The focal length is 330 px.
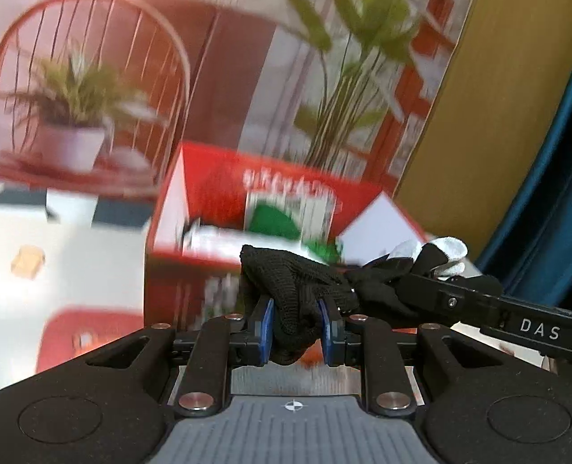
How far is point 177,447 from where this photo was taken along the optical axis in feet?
0.154

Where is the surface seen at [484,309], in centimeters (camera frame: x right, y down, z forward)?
(10.0, 4.0, 14.5)

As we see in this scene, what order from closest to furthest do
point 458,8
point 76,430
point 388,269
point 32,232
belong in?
point 76,430
point 388,269
point 32,232
point 458,8

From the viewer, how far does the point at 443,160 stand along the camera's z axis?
711 mm

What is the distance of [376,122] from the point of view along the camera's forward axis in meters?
0.661

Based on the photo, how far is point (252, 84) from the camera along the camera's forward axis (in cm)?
55.9

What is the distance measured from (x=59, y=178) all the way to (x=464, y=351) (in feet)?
2.261

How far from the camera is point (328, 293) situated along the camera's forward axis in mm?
161

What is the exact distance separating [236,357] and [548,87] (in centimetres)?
84.4

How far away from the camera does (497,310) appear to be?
13.8 cm

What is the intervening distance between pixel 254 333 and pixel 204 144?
0.559m

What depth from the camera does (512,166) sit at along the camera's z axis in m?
0.647

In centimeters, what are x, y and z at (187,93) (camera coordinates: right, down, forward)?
(-17.4, -24.1, 53.4)

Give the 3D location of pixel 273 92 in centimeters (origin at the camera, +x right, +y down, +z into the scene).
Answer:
(-2.4, -25.6, 57.8)

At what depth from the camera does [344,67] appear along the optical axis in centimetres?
57.8

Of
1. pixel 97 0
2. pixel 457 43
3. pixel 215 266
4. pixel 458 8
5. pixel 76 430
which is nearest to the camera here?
pixel 76 430

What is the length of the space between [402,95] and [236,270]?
57.8 cm

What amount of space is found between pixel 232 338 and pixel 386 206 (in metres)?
0.411

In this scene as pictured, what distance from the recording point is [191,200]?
0.444 metres

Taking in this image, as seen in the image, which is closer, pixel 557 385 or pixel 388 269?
pixel 557 385

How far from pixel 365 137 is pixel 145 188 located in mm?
463

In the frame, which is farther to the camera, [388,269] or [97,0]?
[97,0]

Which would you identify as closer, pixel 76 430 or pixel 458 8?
pixel 76 430
